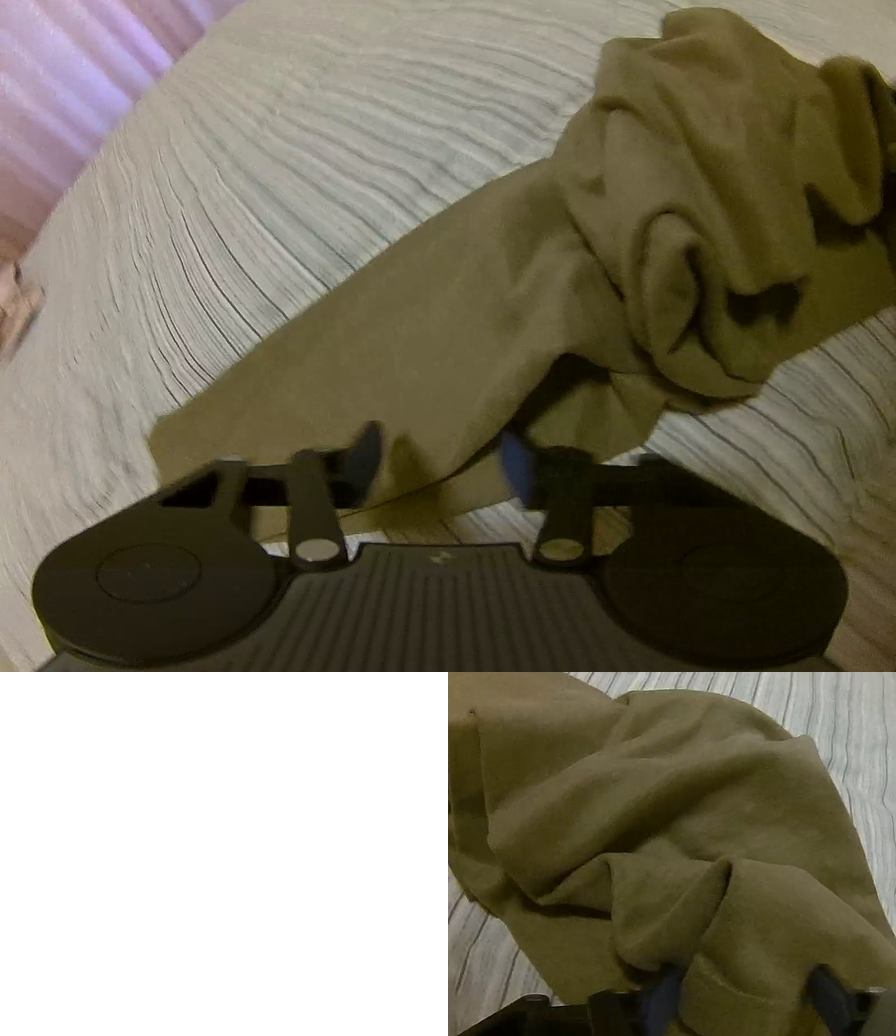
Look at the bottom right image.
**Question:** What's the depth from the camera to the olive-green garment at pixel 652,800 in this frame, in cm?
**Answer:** 17 centimetres

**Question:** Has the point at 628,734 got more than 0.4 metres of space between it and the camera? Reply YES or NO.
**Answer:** NO

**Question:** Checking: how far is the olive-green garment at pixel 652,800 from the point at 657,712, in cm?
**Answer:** 6 centimetres

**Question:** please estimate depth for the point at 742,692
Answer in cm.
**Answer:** 31 centimetres

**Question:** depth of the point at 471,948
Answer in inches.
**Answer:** 7 inches

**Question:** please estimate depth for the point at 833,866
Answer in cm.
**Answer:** 17 centimetres

